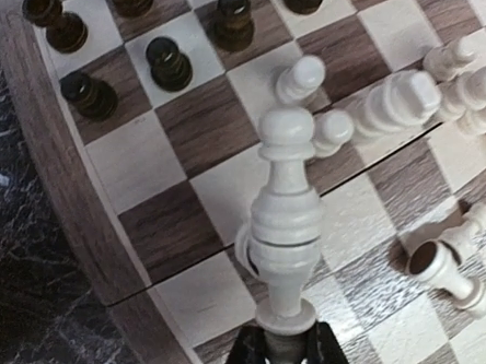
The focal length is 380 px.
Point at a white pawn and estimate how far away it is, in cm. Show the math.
Location: (298, 83)
Edges: (290, 67), (311, 96)
Size in pixels = √((311 - 290)² + (96 - 67)²) = 36 px
True size ≈ 1.2 cm
Depth = focal length · true size / size in pixels = 380 · 1.2 / 36 = 12.7 cm
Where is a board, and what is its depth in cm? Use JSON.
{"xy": [153, 185], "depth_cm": 13.2}
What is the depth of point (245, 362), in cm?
7.2
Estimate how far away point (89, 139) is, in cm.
13.1
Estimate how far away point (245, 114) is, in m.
0.14
